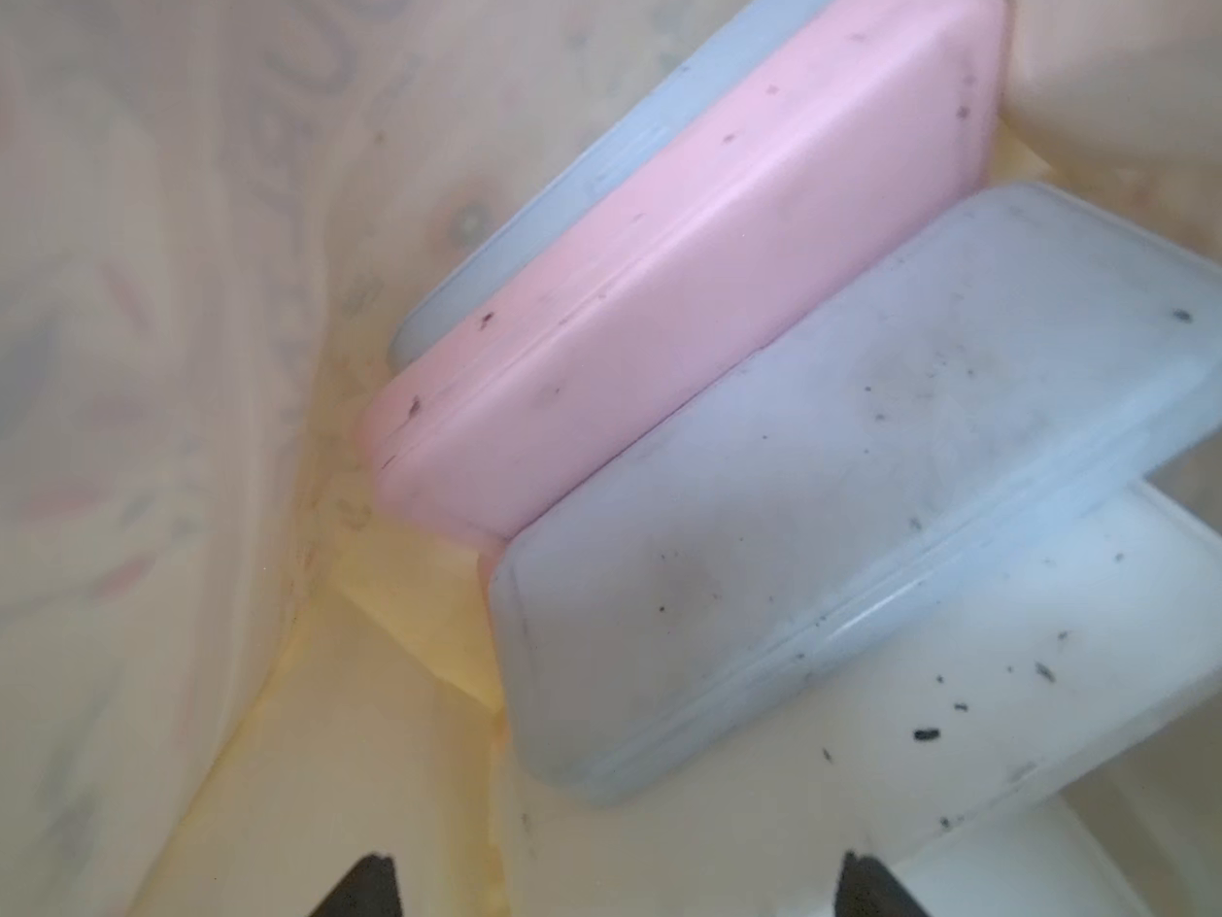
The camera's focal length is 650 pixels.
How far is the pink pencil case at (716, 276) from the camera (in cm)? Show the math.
True size ≈ 6.2 cm
Edge pixels: (629, 177), (772, 340)
Size in the image = sqrt((772 - 629)^2 + (340 - 177)^2) = 217 px
Depth = focal length * true size / size in the image = 650 * 6.2 / 217 = 18.6 cm
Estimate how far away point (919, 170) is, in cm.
17.9
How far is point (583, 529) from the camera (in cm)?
21.4
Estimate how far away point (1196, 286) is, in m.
0.147
